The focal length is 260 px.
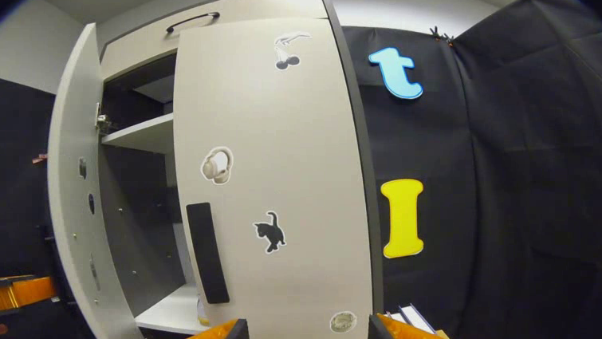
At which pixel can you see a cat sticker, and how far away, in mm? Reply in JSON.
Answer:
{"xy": [268, 231], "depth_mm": 336}

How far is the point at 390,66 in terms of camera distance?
0.963m

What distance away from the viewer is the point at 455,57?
0.993 metres

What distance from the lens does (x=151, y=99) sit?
0.617 m

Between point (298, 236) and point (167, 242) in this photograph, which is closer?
point (298, 236)

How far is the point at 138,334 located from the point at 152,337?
51 mm

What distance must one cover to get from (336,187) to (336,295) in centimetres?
18.3

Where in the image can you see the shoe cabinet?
[235, 1]

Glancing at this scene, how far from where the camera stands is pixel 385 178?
926 millimetres

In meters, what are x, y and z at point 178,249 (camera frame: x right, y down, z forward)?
(-0.365, 0.255, 0.656)

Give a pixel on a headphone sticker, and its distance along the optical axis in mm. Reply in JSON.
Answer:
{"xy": [217, 164], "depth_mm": 341}

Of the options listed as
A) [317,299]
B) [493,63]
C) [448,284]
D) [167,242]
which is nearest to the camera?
[317,299]

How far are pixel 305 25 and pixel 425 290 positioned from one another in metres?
1.121

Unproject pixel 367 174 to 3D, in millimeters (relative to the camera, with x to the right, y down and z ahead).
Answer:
(97, 6, 365)

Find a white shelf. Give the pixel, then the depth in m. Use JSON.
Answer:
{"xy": [140, 135], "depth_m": 0.452}

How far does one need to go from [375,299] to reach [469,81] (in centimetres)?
114.0

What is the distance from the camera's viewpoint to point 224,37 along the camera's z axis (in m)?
0.369

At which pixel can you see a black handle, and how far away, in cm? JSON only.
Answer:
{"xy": [206, 252], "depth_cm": 31.0}

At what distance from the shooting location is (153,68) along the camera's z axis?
1.408ft

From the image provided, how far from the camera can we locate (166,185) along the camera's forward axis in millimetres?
671

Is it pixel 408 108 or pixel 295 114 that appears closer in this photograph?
pixel 295 114

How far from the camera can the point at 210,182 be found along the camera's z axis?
0.336 meters
